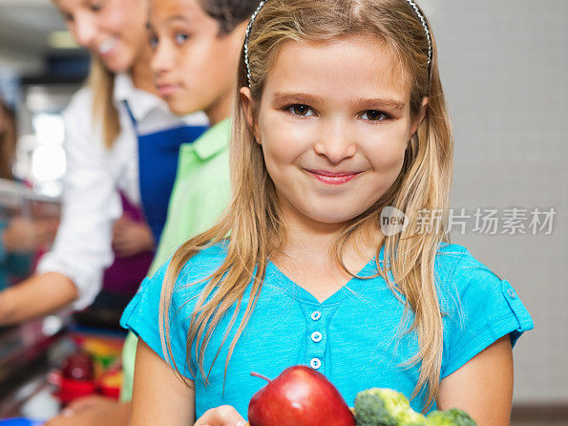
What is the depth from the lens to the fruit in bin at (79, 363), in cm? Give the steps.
Opposite edges: (60, 369), (94, 369)
Real size across the view ≈ 9.6 cm
Size in pixels = 94 - 60 = 34 px
Focal length ≈ 850 px
Depth = focal length * real size / size in pixels = 850 * 9.6 / 34 = 240.0 cm
